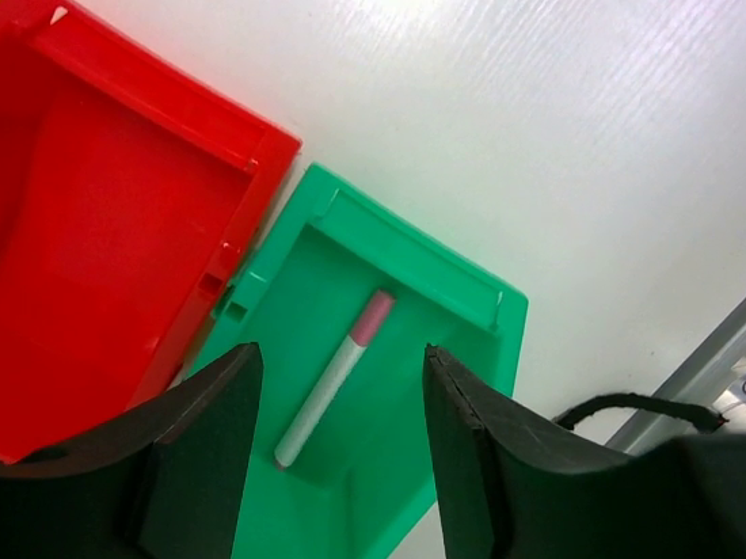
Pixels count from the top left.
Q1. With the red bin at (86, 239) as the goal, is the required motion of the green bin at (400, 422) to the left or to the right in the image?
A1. Left

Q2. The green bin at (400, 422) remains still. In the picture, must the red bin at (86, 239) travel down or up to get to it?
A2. Down

